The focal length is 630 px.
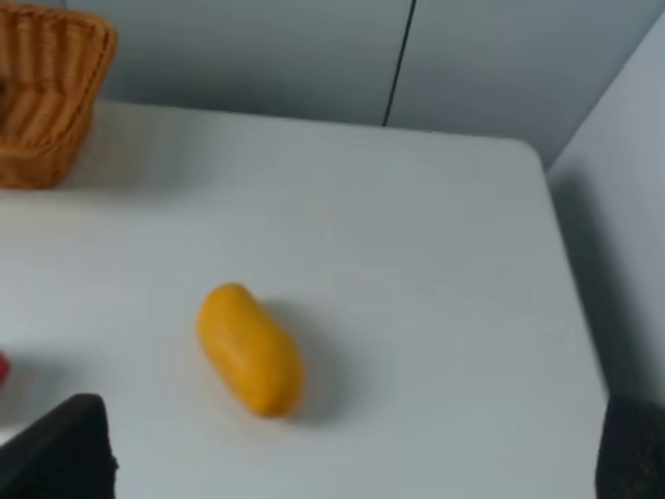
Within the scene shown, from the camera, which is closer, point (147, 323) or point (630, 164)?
point (147, 323)

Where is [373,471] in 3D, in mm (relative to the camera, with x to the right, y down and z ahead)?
(30, 171, 492)

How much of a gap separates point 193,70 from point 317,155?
0.635 feet

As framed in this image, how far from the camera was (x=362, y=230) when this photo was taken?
2.079ft

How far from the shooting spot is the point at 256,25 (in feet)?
2.327

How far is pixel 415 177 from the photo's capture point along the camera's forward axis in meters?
0.685

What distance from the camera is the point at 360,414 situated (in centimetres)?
51.9

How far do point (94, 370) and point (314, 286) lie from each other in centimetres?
20.0

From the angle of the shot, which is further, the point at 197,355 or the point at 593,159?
the point at 593,159

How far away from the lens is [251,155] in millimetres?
666

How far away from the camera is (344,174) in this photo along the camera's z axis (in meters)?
0.671

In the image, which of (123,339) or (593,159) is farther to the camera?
(593,159)

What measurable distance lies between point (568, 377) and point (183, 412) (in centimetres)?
33.7

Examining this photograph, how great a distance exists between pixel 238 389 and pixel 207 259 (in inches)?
6.18

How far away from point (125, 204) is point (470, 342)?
348mm

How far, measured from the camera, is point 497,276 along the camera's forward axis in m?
0.628

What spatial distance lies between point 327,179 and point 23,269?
0.979 feet

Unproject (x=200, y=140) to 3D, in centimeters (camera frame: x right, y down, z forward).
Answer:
(-14.1, -11.5, 66.6)

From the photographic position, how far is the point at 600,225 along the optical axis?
738 millimetres

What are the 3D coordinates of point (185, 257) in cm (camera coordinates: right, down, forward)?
(-13.7, 0.6, 58.2)

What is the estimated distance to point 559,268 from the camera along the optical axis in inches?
25.51
